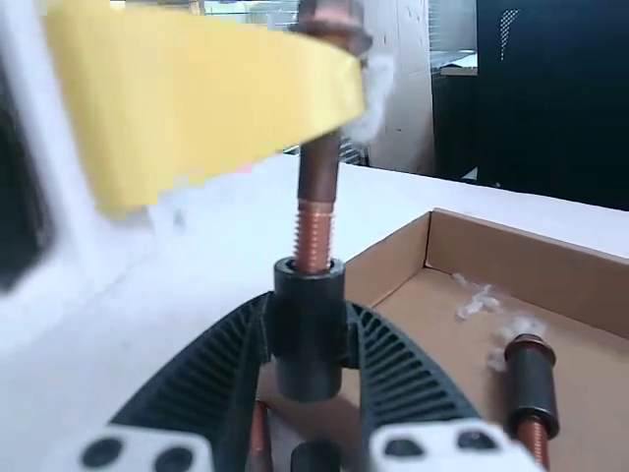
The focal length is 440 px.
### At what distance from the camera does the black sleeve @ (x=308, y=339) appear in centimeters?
11.1 cm.

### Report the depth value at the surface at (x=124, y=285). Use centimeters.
29.3 cm.

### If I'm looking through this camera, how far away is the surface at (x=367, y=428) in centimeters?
7.9 cm.

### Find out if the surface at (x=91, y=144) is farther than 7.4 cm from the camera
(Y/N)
N.

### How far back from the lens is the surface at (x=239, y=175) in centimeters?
49.8 cm.

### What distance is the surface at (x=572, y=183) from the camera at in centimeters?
54.9 cm.

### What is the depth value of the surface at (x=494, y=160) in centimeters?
60.9 cm.

